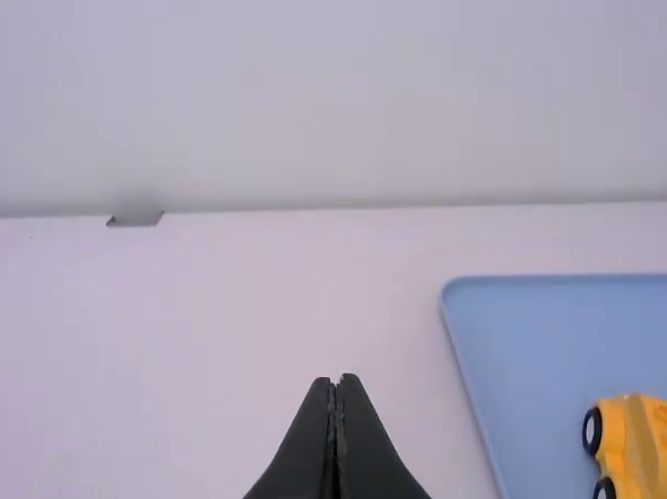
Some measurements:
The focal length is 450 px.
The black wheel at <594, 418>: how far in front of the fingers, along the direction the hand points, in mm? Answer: 133
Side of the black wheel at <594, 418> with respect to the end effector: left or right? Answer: right
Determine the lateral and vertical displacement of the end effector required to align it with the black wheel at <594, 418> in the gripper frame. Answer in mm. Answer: 164 to the right, then 154 down
